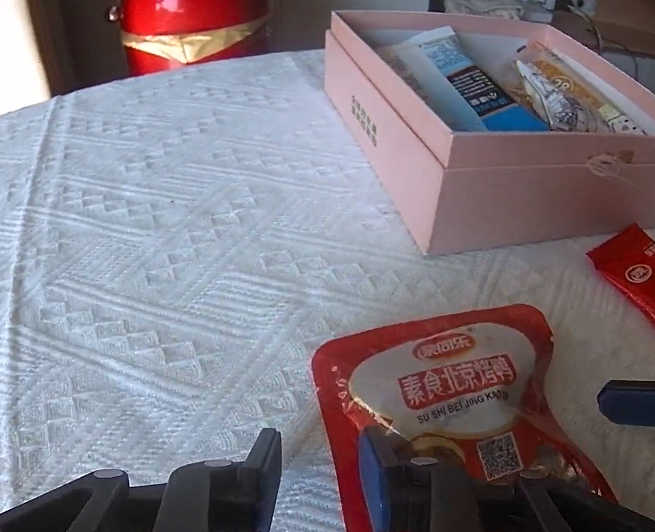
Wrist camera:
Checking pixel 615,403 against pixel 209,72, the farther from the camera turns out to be pixel 209,72.
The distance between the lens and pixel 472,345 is 17 cm.
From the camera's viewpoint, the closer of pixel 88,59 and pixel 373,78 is pixel 373,78.
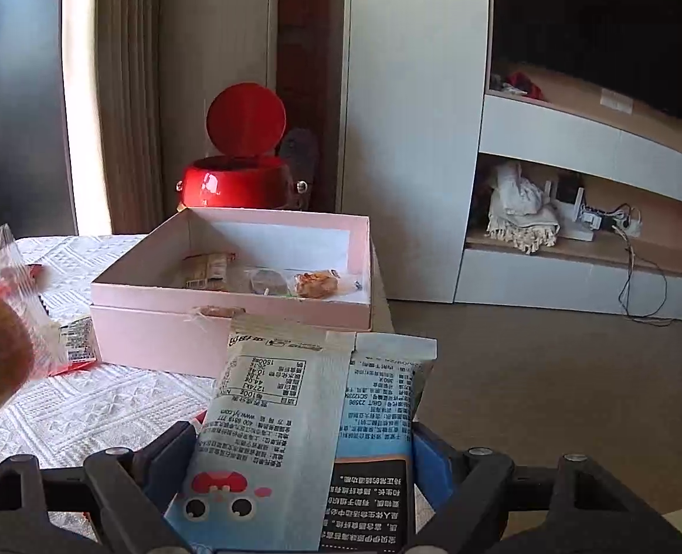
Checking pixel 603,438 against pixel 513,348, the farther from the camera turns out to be pixel 513,348.
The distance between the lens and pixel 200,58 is 107 cm.
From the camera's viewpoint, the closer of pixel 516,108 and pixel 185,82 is pixel 185,82.
